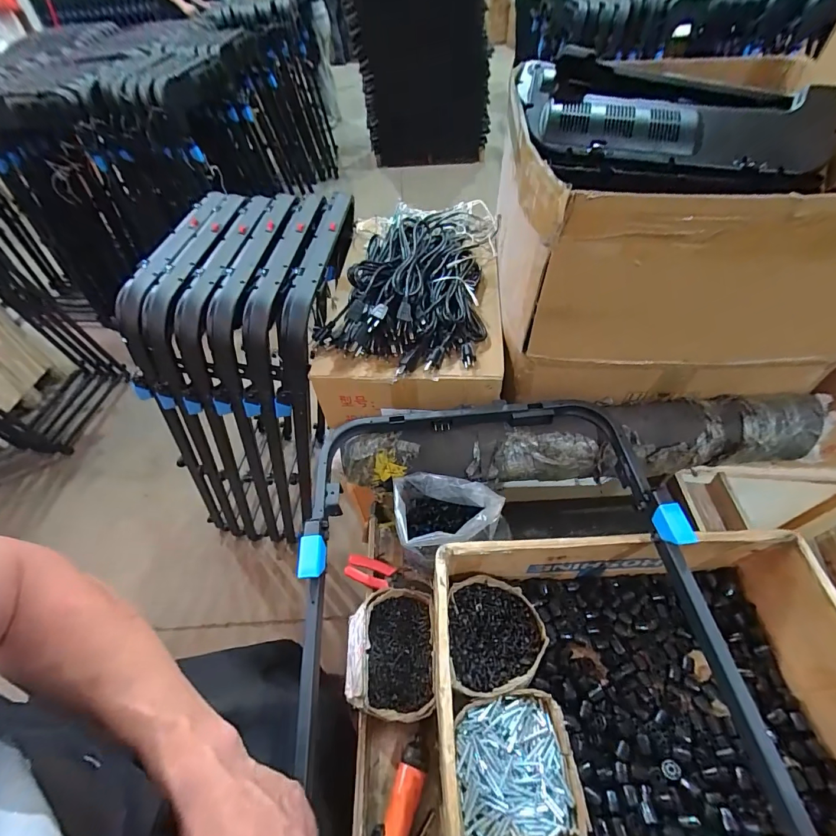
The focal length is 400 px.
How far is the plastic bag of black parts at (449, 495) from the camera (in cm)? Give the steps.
Edge pixels: (394, 504), (504, 504)
True span: about 19.4 cm
Span in the image = 504 - 394 = 110 px
Depth = focal length * true span / span in the image = 400 * 19.4 / 110 = 70.5 cm
